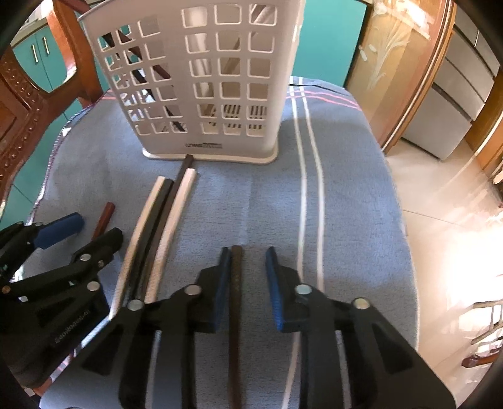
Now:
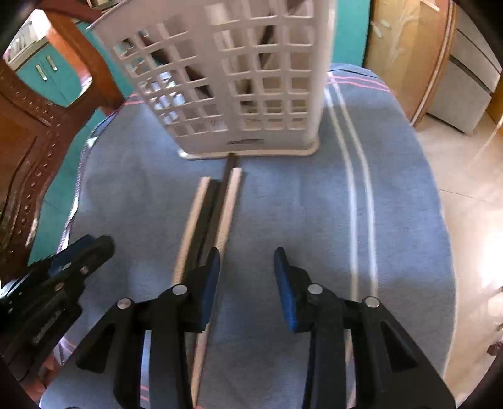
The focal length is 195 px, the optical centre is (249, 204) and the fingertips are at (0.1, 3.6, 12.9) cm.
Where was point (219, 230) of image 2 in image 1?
[166, 229]
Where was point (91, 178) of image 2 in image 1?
[58, 168]
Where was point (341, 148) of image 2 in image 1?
[299, 159]
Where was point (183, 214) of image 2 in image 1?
[136, 212]
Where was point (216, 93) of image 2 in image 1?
[179, 94]
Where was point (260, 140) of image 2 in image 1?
[218, 144]
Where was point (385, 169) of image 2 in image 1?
[342, 182]
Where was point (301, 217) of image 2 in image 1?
[248, 223]
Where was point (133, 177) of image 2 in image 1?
[96, 171]
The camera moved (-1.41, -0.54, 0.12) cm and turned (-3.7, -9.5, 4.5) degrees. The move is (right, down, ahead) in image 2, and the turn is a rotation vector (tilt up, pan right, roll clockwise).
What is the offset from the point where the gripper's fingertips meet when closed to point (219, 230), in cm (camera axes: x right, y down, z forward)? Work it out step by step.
Same point in image 1: (166, 229)
Lens distortion: too large to triangulate
Depth by eye: about 13.5 cm
Right of the camera = (x - centre x) * depth / focal length = (219 - 249) * 13.5 / 195 = -2.1 cm
Down from the camera = (y - centre y) * depth / focal length = (230 - 204) * 13.5 / 195 = 1.8 cm
Offset = (right, down, depth) - fingertips = (-2.1, 1.8, 13.5) - (0.1, 3.6, 12.9) = (-2.2, -1.8, 0.6) cm
Between the fingers? maybe
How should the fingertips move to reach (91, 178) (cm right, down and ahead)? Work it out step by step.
Same point in image 1: (58, 168)
Lens distortion: too large to triangulate
Depth by eye: about 17.1 cm
Right of the camera: about -18.6 cm
Down from the camera: about -3.1 cm
Offset = (right, down, depth) - fingertips = (-18.6, -3.1, 17.1) - (0.1, 3.6, 12.9) = (-18.7, -6.7, 4.2) cm
Between the fingers? no
